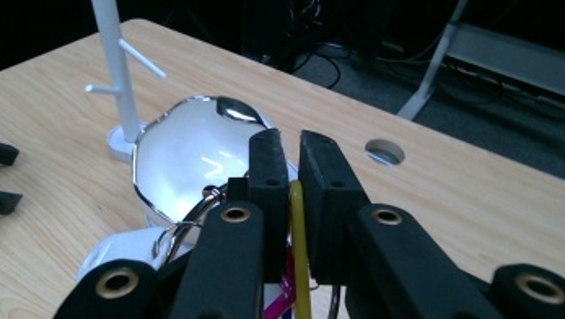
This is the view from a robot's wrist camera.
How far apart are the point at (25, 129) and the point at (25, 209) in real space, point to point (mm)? 135 millimetres.
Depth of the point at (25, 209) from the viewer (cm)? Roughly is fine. 34 centimetres.
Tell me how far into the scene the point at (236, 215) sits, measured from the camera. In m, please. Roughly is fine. 0.07 metres.
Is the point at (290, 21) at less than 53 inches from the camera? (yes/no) No.
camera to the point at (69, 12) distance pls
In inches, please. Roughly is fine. 39 inches.
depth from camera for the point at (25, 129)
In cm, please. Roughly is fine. 42 centimetres.
